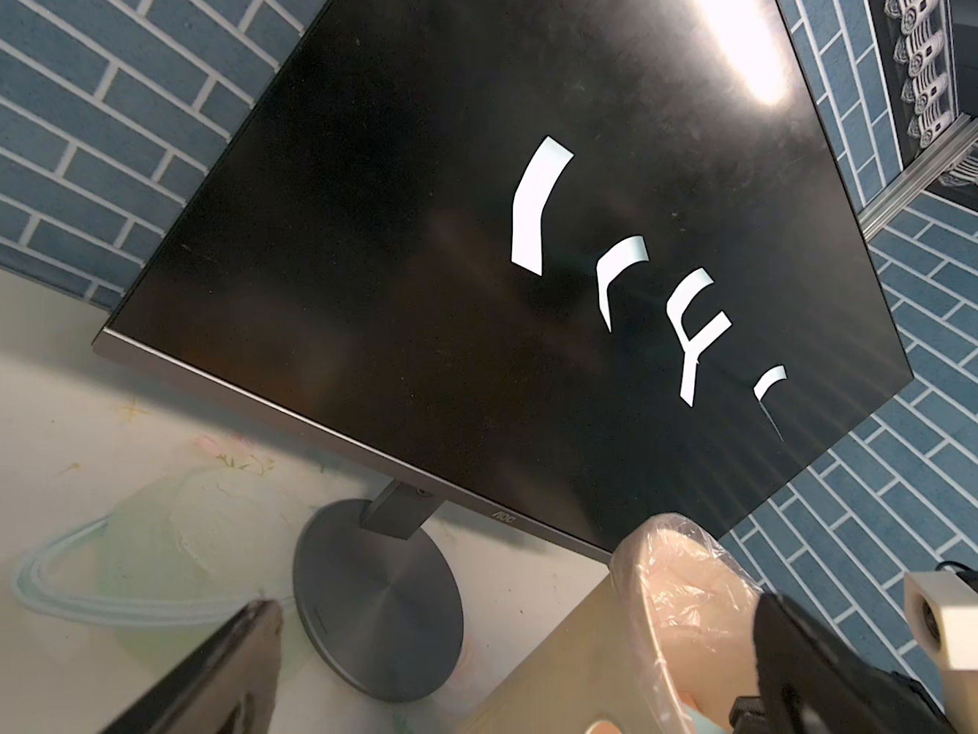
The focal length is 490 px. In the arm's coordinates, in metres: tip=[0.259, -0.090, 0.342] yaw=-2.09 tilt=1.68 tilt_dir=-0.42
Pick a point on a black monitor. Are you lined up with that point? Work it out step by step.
Black monitor: pixel (511, 260)
Going straight down, the gripper lands: below the picture
Error right in the picture ≈ -0.017 m
Error up in the picture ≈ 0.215 m
Picture right, in the arm's axes = (cos(yaw), sin(yaw)) = (cos(-2.09), sin(-2.09)) = (-0.496, -0.868)
Picture up, in the arm's axes = (-sin(yaw), cos(yaw)) = (0.868, -0.496)
Move = error right · picture right + error up · picture up = -0.017 · (-0.496, -0.868) + 0.215 · (0.868, -0.496) = (0.195, -0.092) m
Goal = tip + move = (0.259, -0.090) + (0.195, -0.092) = (0.454, -0.182) m
Length of the move = √(0.195² + (-0.092)²) = 0.216 m
Lined up (within 0.02 m)? 0.216 ≥ 0.02, so no
